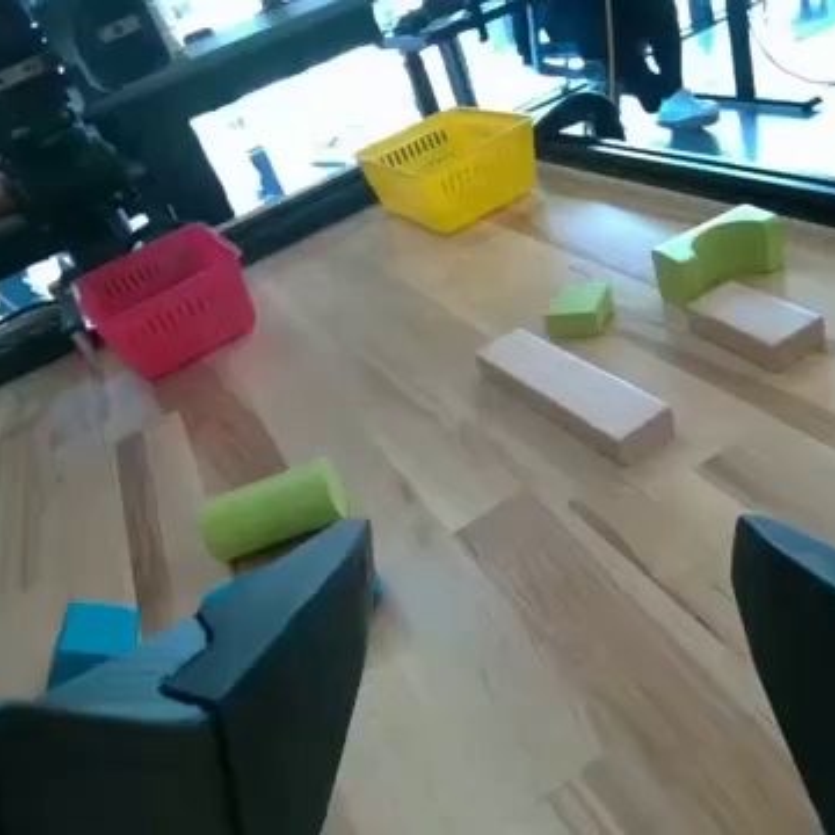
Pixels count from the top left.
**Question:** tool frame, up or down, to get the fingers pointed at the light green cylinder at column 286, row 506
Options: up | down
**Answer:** down

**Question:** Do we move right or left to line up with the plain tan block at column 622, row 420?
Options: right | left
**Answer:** right

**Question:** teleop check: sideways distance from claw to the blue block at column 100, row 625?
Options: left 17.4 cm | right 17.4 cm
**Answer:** left 17.4 cm

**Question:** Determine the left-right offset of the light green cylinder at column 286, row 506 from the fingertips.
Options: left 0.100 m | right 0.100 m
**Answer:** left 0.100 m

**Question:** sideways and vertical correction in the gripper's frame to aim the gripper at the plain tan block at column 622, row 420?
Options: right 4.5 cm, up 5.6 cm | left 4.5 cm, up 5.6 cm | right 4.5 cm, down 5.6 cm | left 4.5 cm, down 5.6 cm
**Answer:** right 4.5 cm, down 5.6 cm

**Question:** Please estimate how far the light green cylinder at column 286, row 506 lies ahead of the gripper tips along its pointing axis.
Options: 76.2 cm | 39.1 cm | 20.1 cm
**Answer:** 20.1 cm

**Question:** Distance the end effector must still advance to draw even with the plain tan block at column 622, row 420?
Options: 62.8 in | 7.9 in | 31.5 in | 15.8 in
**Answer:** 7.9 in

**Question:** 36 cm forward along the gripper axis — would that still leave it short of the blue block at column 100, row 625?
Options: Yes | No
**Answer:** No

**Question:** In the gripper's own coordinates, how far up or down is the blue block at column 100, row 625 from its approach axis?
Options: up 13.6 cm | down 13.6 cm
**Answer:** down 13.6 cm

